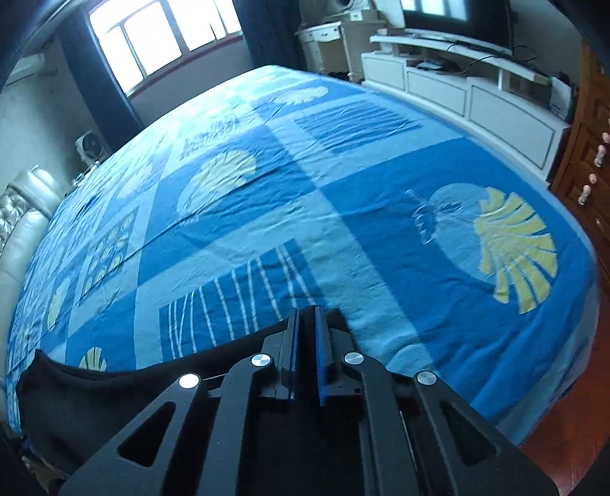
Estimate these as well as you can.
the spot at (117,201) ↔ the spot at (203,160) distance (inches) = 10
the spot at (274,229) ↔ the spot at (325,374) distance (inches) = 6
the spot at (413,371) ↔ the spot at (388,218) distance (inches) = 4
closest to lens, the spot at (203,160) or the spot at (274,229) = spot at (274,229)
